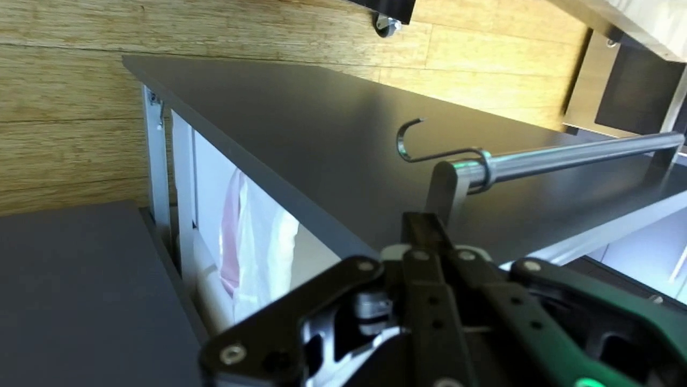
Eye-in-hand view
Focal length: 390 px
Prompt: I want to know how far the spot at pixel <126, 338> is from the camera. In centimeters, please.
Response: Maybe 49.1 cm.

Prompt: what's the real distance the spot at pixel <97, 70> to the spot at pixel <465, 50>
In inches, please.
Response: Close to 41.3 in.

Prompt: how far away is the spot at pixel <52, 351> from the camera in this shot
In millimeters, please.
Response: It's roughly 463 mm from the lens.

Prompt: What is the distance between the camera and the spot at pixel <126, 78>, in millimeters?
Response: Maybe 804 mm.

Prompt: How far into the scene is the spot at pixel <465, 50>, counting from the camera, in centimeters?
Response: I'd estimate 129.6 cm.

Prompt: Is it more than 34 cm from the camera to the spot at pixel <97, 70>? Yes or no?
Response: yes

